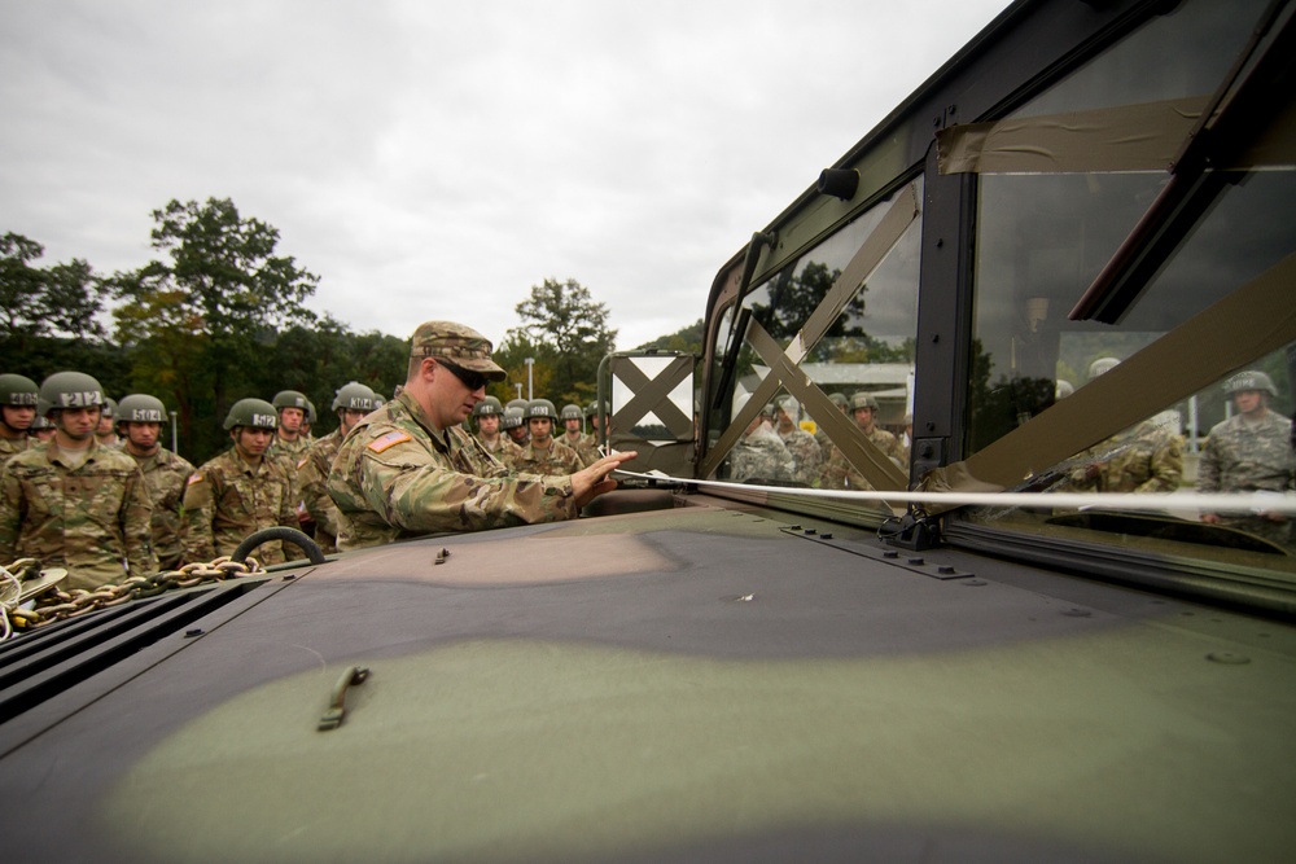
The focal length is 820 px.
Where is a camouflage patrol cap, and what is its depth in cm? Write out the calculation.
Location: (456, 347)
Edge pixels: (415, 330), (507, 373)
Size in pixels = √((507 − 415)² + (373 − 330)²) = 102 px
Actual size ≈ 26.4 cm
Depth = focal length × actual size / size in pixels = 820 × 26.4 / 102 = 212.2 cm
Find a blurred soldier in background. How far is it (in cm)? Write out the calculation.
Location: (156, 472)
Edge pixels: (136, 394), (178, 566)
Size in pixels = √((178 − 136)² + (566 − 394)²) = 177 px
Actual size ≈ 85.5 cm
Depth = focal length × actual size / size in pixels = 820 × 85.5 / 177 = 396.1 cm
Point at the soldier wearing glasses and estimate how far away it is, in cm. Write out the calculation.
Location: (442, 456)
Edge pixels: (338, 451), (629, 459)
Size in pixels = √((629 − 338)² + (459 − 451)²) = 291 px
Actual size ≈ 71.6 cm
Depth = focal length × actual size / size in pixels = 820 × 71.6 / 291 = 201.8 cm
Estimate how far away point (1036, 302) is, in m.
1.333
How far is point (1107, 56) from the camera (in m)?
1.226
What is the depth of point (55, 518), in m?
3.088
